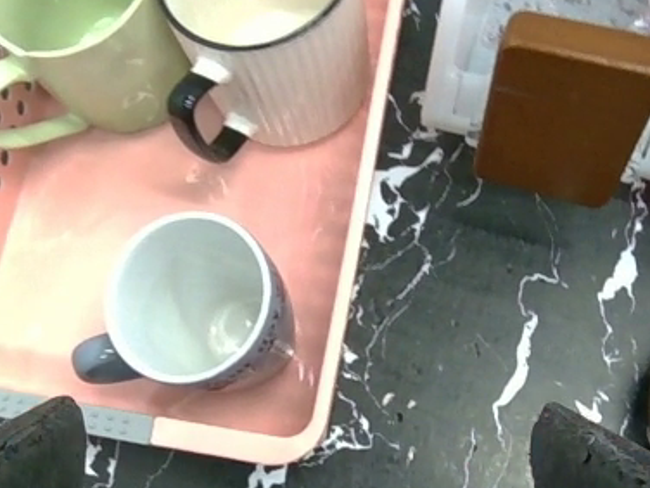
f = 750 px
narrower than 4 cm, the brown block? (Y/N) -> N
